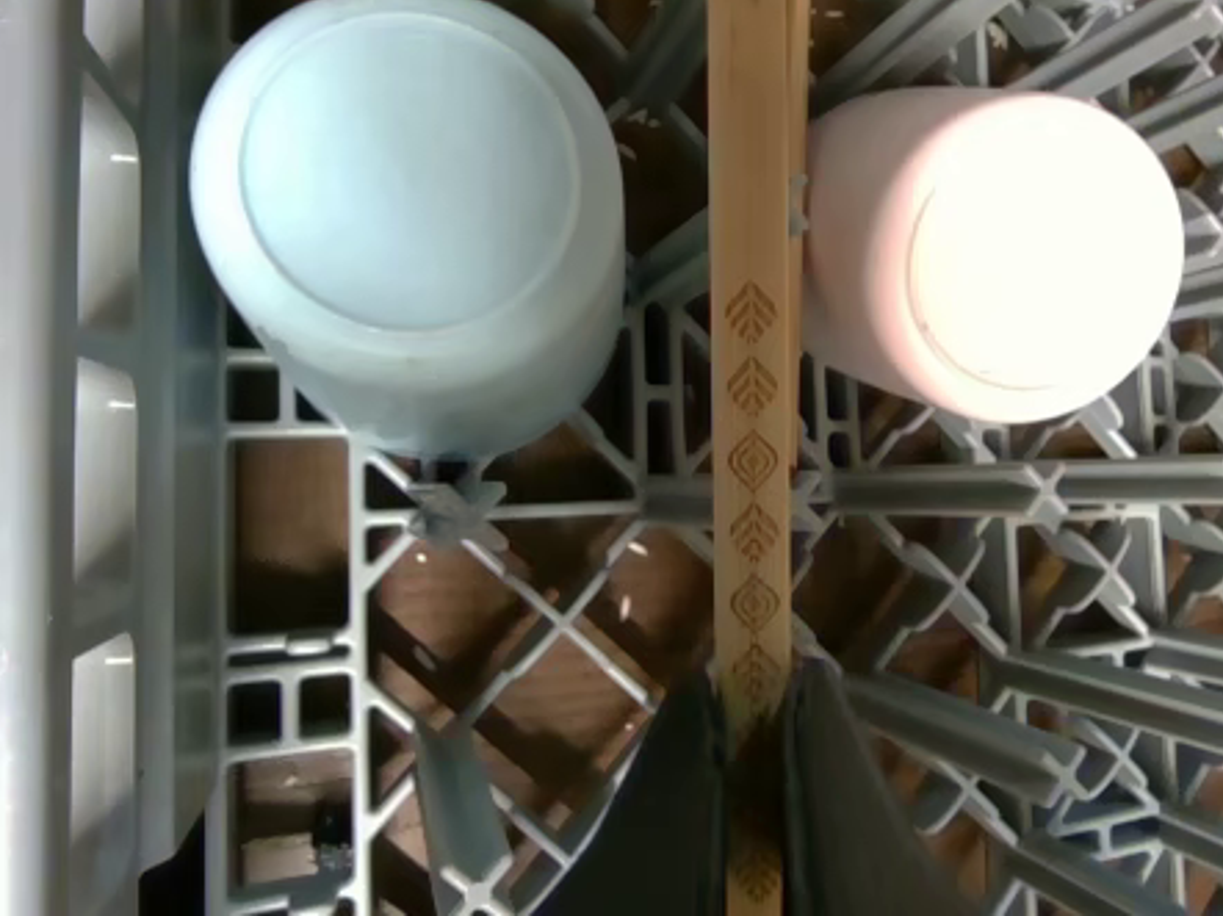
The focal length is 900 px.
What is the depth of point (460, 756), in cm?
17.6
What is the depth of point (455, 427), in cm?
15.6
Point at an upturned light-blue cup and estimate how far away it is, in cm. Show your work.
Position in the image: (408, 184)
Endpoints: (261, 338), (591, 91)
Size in pixels = sqrt((591 - 261)^2 + (338 - 91)^2) = 412 px
Physical size ≈ 5.6 cm
Distance from the camera = focal length * physical size / size in pixels = 900 * 5.6 / 412 = 12.2 cm
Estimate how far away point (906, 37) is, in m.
0.21
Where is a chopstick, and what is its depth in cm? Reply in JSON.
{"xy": [751, 336], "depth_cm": 8.5}
